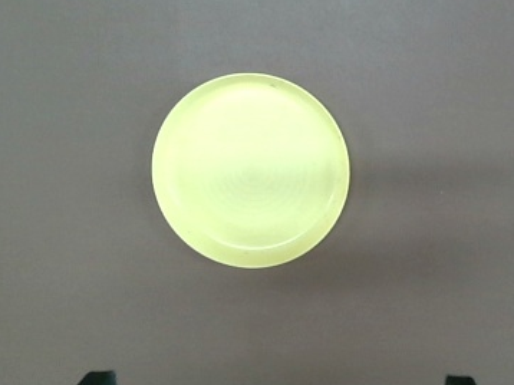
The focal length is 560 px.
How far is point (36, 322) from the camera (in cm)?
56.9
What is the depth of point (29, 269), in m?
0.559
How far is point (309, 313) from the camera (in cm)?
56.8
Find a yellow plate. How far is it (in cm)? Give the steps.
Location: (250, 152)
Edge pixels: (152, 170), (348, 170)
Span in the image = 348 − 152 = 196 px
True span ≈ 18.8 cm
Distance from the camera = focal length × true span / span in the image = 560 × 18.8 / 196 = 53.7 cm
